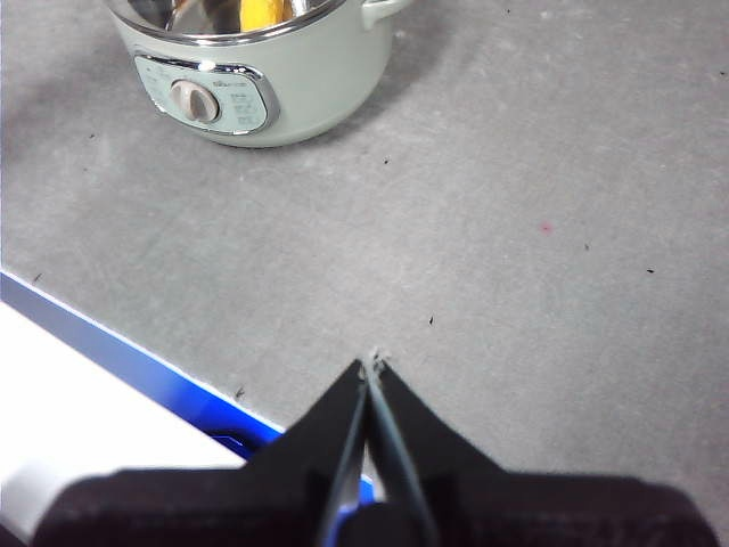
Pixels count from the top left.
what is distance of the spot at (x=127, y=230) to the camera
468 mm.
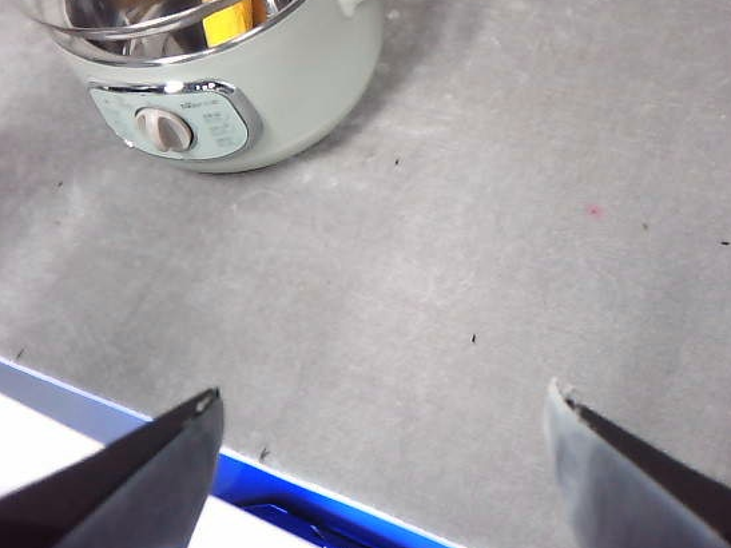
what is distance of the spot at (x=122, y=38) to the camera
414 mm.
